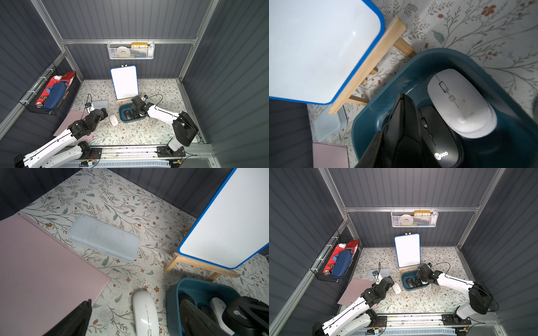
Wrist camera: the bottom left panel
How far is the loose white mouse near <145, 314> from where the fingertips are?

6.4 inches.

